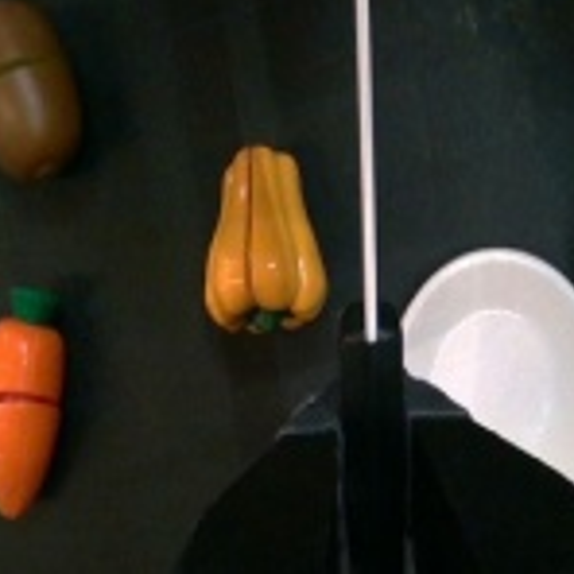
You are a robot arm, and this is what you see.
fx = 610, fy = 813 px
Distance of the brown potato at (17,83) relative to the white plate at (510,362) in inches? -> 9.3 in
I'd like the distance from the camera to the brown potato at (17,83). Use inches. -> 10.8 in
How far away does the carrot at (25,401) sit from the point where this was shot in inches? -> 11.1 in
